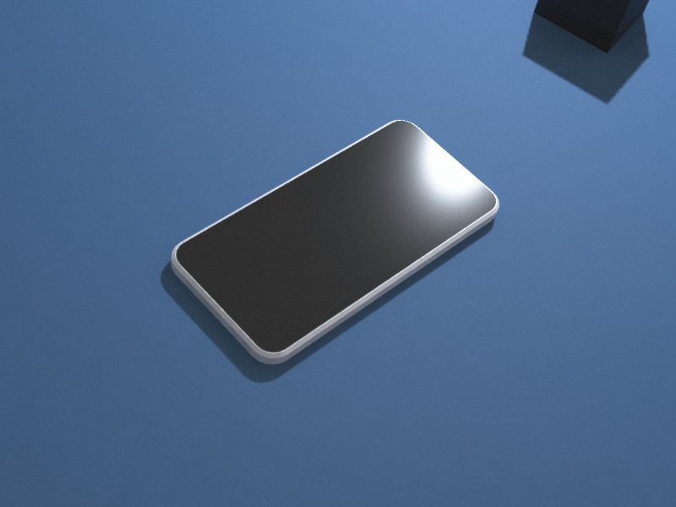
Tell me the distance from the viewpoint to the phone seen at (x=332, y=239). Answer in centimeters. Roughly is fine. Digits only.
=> 52
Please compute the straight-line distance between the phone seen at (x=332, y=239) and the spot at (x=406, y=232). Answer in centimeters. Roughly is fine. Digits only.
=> 4
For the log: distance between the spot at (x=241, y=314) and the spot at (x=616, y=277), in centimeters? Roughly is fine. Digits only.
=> 19
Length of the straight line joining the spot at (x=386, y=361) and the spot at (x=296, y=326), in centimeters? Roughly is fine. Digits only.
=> 4
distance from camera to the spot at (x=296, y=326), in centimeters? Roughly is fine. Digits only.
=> 49
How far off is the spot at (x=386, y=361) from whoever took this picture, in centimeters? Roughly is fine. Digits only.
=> 49
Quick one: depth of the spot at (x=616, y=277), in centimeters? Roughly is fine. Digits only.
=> 54
